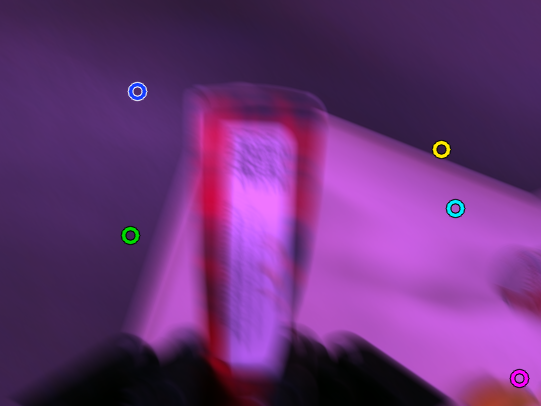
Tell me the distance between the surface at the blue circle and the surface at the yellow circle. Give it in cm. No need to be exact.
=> 26 cm
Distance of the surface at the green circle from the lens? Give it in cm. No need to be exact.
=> 26 cm
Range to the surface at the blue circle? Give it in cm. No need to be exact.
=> 25 cm
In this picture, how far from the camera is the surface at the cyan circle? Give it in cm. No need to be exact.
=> 29 cm
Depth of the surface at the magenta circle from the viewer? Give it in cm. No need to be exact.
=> 29 cm
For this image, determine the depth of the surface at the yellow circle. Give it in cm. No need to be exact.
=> 28 cm
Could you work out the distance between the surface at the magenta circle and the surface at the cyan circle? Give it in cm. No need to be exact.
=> 16 cm
